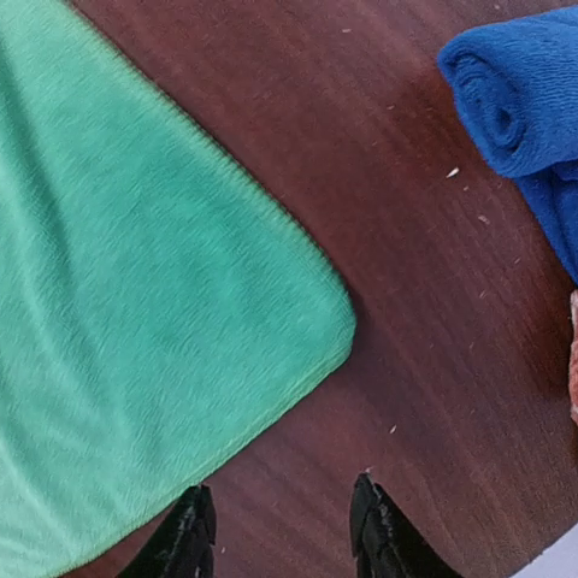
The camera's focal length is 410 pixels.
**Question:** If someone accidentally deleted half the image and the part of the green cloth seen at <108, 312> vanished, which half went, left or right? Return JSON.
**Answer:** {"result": "left"}

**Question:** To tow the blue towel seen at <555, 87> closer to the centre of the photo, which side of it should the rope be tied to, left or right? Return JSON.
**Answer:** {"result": "left"}

